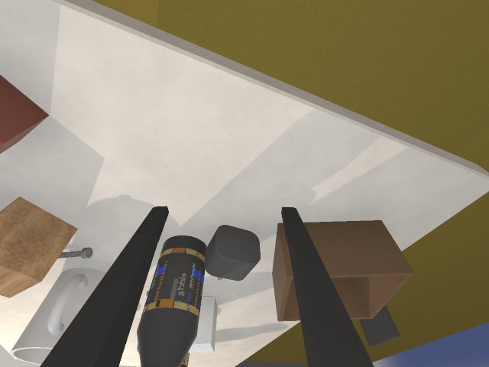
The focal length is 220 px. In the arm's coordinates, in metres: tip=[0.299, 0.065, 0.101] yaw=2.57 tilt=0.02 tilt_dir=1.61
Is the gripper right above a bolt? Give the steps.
Bolt: pixel (84, 254)
Going straight down, the gripper lands at: (228, 158)
Offset right in the picture ≈ -0.155 m
Offset up in the picture ≈ -0.114 m
Picture right, in the arm's axes = (cos(yaw), sin(yaw)) = (cos(2.57), sin(2.57)) = (-0.841, 0.541)
Picture up, in the arm's axes = (-sin(yaw), cos(yaw)) = (-0.541, -0.841)
Move = offset right × picture right + offset up × picture up = -0.155 × (-0.841, 0.541) + (-0.114) × (-0.541, -0.841) = (0.192, 0.012) m
Goal = tip + move = (0.299, 0.065) + (0.192, 0.012) = (0.491, 0.077) m
Distance to move = √(0.192² + 0.012²) = 0.192 m
Lined up (within 0.02 m)? 0.192 ≥ 0.02, so no
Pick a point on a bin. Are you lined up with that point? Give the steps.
Bin: pixel (345, 259)
Going straight down, the gripper lands at: (228, 158)
Offset right in the picture ≈ 0.099 m
Offset up in the picture ≈ -0.075 m
Picture right, in the arm's axes = (cos(yaw), sin(yaw)) = (cos(2.57), sin(2.57)) = (-0.841, 0.541)
Picture up, in the arm's axes = (-sin(yaw), cos(yaw)) = (-0.541, -0.841)
Move = offset right × picture right + offset up × picture up = 0.099 × (-0.841, 0.541) + (-0.075) × (-0.541, -0.841) = (-0.043, 0.117) m
Goal = tip + move = (0.299, 0.065) + (-0.043, 0.117) = (0.256, 0.182) m
Distance to move = √((-0.043)² + 0.117²) = 0.125 m
Lined up (within 0.02 m)? 0.125 ≥ 0.02, so no
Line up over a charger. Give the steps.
Charger: pixel (231, 253)
Going straight down, the gripper lands at: (228, 158)
Offset right in the picture ≈ 0.001 m
Offset up in the picture ≈ -0.081 m
Picture right, in the arm's axes = (cos(yaw), sin(yaw)) = (cos(2.57), sin(2.57)) = (-0.841, 0.541)
Picture up, in the arm's axes = (-sin(yaw), cos(yaw)) = (-0.541, -0.841)
Move = offset right × picture right + offset up × picture up = 0.001 × (-0.841, 0.541) + (-0.081) × (-0.541, -0.841) = (0.043, 0.069) m
Goal = tip + move = (0.299, 0.065) + (0.043, 0.069) = (0.342, 0.134) m
Distance to move = √(0.043² + 0.069²) = 0.081 m
Lined up already (within 0.02 m)? 0.081 ≥ 0.02, so no
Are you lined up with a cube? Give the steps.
Cube: pixel (29, 245)
Going straight down, the gripper lands at: (228, 158)
Offset right in the picture ≈ -0.166 m
Offset up in the picture ≈ -0.064 m
Picture right, in the arm's axes = (cos(yaw), sin(yaw)) = (cos(2.57), sin(2.57)) = (-0.841, 0.541)
Picture up, in the arm's axes = (-sin(yaw), cos(yaw)) = (-0.541, -0.841)
Move = offset right × picture right + offset up × picture up = -0.166 × (-0.841, 0.541) + (-0.064) × (-0.541, -0.841) = (0.174, -0.036) m
Goal = tip + move = (0.299, 0.065) + (0.174, -0.036) = (0.473, 0.029) m
Distance to move = √(0.174² + (-0.036)²) = 0.178 m
Lined up (within 0.02 m)? 0.178 ≥ 0.02, so no
